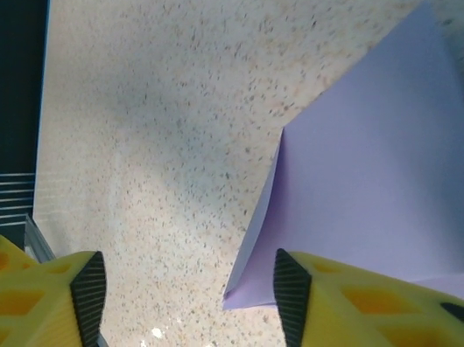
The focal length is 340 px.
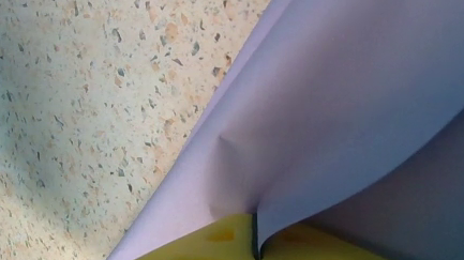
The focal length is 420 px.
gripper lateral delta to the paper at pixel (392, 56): Right 22 millimeters.
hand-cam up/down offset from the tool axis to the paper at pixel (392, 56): Up 45 millimeters.
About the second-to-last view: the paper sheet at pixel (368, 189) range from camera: 169 millimeters.
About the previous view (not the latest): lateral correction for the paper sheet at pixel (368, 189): Right.
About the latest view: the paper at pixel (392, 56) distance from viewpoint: 70 millimeters.
